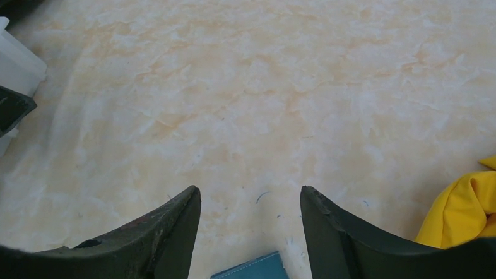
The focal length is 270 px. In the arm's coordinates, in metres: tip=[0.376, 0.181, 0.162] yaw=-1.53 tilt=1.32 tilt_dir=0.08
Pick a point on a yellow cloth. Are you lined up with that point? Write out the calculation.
Yellow cloth: at (486, 194)
Going straight down, the gripper lands at: (271, 234)
Error right in the picture: about 0.160 m
Error up in the picture: about 0.012 m
Picture right, in the arm's axes = (cos(yaw), sin(yaw)) = (cos(-1.53), sin(-1.53)) = (0.041, -0.999)
Picture up, in the arm's axes = (-sin(yaw), cos(yaw)) = (0.999, 0.041)
Move = error right * picture right + error up * picture up = 0.160 * (0.041, -0.999) + 0.012 * (0.999, 0.041) = (0.019, -0.159) m
New position = tip + move = (0.376, 0.181) + (0.019, -0.159) = (0.395, 0.022) m
Distance to move = sqrt(0.019^2 + (-0.159)^2) = 0.160 m
Lined up (within 0.02 m)? 0.160 >= 0.02, so no
